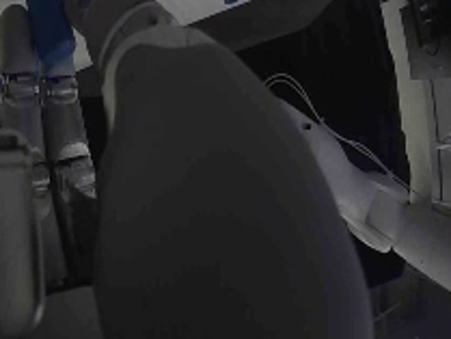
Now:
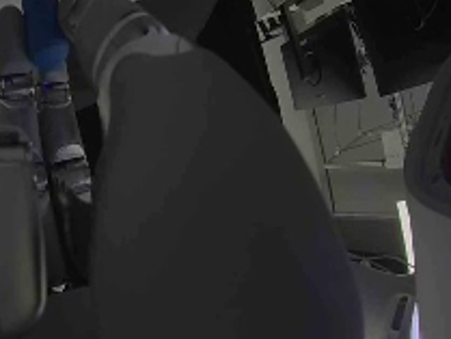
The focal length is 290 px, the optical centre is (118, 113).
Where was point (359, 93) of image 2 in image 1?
out of view
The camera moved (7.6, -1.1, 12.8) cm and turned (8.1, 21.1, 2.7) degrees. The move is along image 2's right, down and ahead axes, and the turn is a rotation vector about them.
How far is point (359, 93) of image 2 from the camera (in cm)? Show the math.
Same point in image 1: out of view, so can't triangulate
Depth ≈ 106.2 cm
